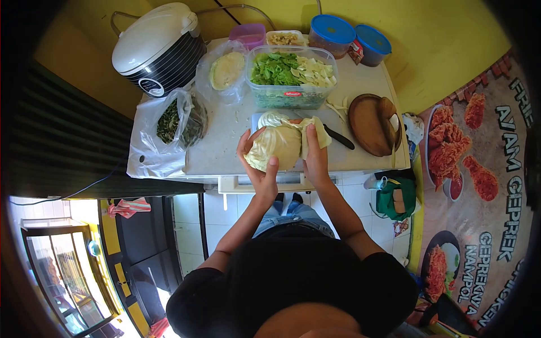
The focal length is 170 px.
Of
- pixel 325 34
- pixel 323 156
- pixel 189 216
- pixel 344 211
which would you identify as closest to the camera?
pixel 323 156

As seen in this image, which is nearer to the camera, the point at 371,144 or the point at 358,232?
the point at 358,232

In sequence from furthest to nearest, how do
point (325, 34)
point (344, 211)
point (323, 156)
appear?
point (325, 34)
point (344, 211)
point (323, 156)

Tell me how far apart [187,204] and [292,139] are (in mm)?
1333

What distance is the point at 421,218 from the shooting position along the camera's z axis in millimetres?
1131

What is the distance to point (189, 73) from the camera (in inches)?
15.66

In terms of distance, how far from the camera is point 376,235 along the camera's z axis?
1.292m

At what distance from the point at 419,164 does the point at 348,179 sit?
2.526 feet

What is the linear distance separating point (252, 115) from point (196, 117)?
0.496 ft

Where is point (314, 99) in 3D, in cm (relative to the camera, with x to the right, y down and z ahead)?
(9.9, -16.3, 39.2)

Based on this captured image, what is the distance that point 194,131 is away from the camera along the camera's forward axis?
408mm

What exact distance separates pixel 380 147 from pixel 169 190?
1.000 m

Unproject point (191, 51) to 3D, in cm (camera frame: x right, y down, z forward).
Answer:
(-22.1, -30.8, 35.0)

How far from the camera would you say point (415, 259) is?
1.068m

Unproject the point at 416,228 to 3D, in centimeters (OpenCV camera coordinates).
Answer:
(138.4, 60.7, 117.9)

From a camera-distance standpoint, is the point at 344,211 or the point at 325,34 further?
the point at 325,34

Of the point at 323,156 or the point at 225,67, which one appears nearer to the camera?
the point at 323,156

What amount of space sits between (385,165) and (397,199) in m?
0.960

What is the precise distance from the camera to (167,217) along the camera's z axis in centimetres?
118.4

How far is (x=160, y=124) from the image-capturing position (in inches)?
15.85

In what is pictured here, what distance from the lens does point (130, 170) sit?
1.378ft

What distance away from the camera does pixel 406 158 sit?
443mm

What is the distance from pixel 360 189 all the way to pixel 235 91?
1.299 meters
